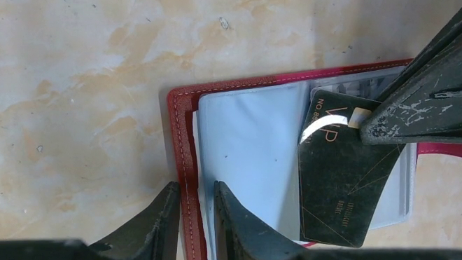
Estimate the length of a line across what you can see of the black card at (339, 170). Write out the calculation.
True span ~ 4.8 cm
Endpoints: (299, 160), (385, 182)
Span in pixels = sqrt((385 - 299)**2 + (182 - 160)**2) = 89 px
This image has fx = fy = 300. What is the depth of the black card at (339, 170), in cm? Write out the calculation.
Distance from the camera = focal length * true span / span in pixels = 300 * 4.8 / 89 = 16.2 cm
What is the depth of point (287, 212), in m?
0.168
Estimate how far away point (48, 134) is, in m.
0.131
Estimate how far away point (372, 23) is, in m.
0.171
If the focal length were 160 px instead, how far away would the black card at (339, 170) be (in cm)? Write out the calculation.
Distance from the camera = focal length * true span / span in pixels = 160 * 4.8 / 89 = 8.6 cm
